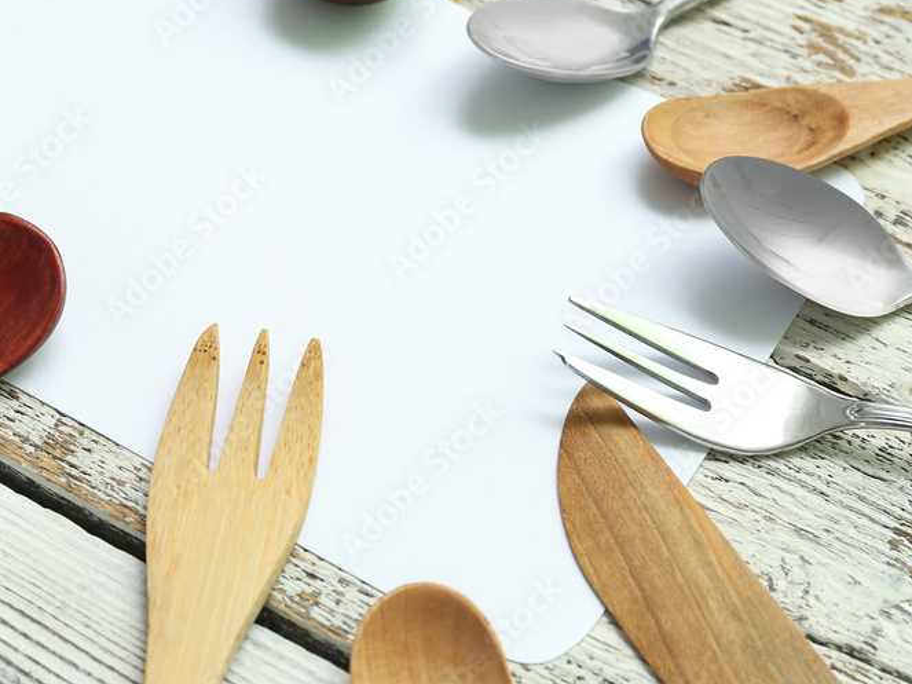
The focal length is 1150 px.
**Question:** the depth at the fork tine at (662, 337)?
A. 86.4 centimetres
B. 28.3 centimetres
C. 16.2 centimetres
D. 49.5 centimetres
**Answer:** B. 28.3 centimetres

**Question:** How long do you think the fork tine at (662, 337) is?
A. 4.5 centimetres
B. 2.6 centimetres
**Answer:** A. 4.5 centimetres

